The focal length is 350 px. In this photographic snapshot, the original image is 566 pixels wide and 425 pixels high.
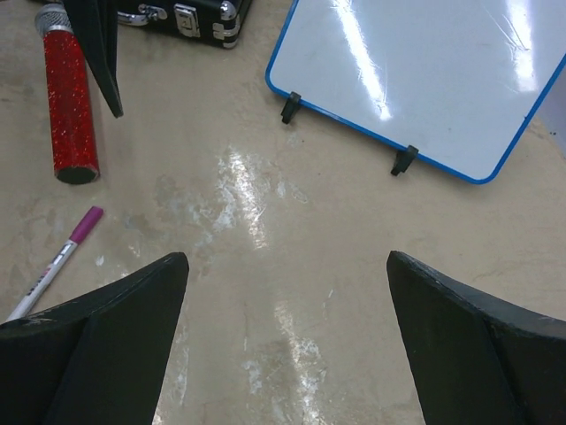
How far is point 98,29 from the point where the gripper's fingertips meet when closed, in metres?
0.184

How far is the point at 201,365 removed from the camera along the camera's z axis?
1.063ft

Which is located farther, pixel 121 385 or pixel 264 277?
pixel 264 277

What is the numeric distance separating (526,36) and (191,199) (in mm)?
400

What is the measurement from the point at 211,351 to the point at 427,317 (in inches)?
10.54

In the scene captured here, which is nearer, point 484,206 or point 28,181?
point 28,181

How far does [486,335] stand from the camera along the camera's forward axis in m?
0.077

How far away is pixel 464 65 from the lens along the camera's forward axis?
0.382m

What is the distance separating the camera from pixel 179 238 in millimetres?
367

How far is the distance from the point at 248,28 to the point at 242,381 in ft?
1.485

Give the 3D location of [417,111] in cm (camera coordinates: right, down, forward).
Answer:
(14.8, -12.4, 40.2)

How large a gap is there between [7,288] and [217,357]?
21.3cm

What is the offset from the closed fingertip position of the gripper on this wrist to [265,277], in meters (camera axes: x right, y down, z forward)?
(-0.024, 0.044, 0.212)

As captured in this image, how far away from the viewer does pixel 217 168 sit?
0.402 metres

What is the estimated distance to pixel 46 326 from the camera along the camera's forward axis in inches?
2.82

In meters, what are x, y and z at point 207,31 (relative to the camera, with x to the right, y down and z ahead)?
(-0.106, -0.239, 0.443)

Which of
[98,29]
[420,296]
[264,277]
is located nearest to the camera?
[420,296]

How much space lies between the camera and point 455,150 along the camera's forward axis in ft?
1.321

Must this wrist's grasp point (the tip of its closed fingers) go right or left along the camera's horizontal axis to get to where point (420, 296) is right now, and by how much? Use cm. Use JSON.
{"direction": "right", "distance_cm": 4.5}

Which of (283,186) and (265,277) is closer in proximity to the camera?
(265,277)

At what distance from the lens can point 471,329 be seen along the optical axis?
3.27 inches

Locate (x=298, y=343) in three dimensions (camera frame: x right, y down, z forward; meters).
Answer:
(0.008, 0.123, 0.341)

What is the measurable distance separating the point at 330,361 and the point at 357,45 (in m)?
0.345

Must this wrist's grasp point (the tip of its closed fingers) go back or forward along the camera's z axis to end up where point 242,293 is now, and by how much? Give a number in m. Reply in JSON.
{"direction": "forward", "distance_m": 0.204}

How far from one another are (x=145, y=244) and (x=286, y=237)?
14.8 cm

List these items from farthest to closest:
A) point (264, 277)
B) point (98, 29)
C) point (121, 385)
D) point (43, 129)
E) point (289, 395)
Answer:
point (43, 129), point (264, 277), point (289, 395), point (98, 29), point (121, 385)

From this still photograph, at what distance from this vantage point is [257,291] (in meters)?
0.355
